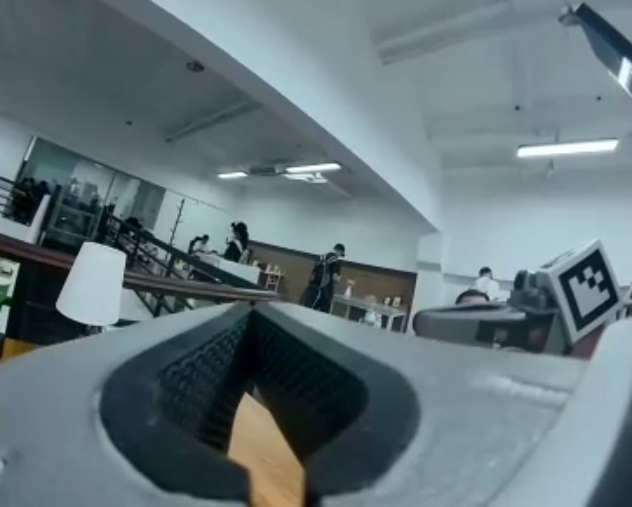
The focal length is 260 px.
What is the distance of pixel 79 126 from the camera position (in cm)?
335.1

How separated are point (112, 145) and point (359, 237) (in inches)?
211.42

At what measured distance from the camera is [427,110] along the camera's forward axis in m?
3.191

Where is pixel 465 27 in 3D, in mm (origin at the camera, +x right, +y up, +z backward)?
(1522, 1905, -1760)

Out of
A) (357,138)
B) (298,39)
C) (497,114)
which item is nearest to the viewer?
(298,39)

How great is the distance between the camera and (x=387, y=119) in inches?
102.15

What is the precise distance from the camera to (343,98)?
1906 mm

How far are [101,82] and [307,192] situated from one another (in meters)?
4.746

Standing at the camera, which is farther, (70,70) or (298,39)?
(70,70)

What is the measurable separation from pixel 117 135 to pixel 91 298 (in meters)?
5.481

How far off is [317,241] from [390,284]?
1.622 meters

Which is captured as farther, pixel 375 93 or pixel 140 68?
pixel 140 68

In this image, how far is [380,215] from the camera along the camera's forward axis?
508.6 cm

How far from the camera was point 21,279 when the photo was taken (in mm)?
614

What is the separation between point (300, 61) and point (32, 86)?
5.353 meters

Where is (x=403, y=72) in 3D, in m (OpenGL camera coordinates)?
(1.108, 1.980, -2.558)

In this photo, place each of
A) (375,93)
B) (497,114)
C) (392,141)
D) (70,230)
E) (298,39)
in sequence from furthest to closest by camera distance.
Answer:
(70,230)
(497,114)
(392,141)
(375,93)
(298,39)

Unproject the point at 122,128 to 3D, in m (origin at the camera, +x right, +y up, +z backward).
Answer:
(-3.929, 2.400, -3.995)

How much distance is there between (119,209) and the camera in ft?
15.435

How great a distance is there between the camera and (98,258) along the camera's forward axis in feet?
1.684

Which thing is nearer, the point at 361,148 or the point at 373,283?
the point at 361,148

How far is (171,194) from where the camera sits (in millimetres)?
5241

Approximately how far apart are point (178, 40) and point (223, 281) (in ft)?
5.364
